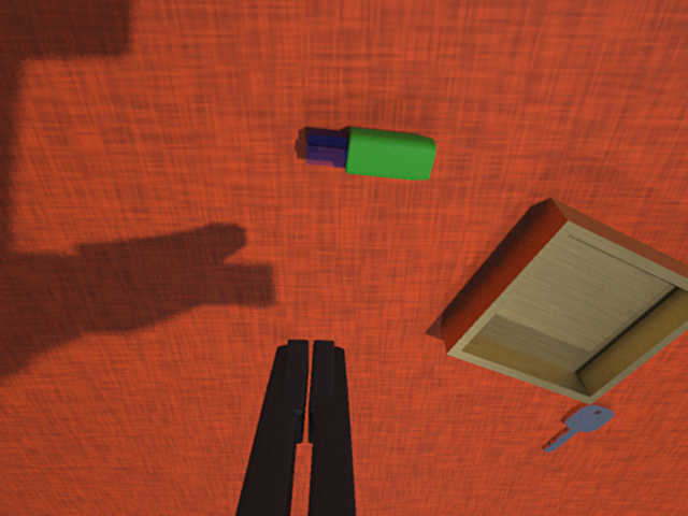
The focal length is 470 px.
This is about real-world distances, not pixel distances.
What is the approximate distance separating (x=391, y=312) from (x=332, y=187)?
0.247 ft

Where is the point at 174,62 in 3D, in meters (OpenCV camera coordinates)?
(-0.059, -0.068, 0.164)

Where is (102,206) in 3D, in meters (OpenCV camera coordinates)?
(-0.101, -0.021, 0.198)

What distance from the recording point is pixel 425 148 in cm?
17.2

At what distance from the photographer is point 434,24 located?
0.157 m

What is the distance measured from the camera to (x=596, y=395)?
0.810ft

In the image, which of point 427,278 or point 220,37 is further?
point 427,278

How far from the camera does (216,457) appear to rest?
311 mm

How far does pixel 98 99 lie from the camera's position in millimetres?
171

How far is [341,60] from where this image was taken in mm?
164

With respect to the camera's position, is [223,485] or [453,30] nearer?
[453,30]

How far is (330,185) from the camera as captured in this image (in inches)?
7.59

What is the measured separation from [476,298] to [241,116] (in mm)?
131

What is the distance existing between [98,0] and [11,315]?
6.39 inches

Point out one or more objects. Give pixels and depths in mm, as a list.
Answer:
- plug [373, 153]: 172 mm
- key [582, 423]: 288 mm
- tray [571, 306]: 230 mm

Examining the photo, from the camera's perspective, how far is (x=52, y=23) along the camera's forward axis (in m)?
0.156

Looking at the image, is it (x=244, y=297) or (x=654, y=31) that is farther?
(x=244, y=297)

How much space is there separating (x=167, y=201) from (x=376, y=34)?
106 mm
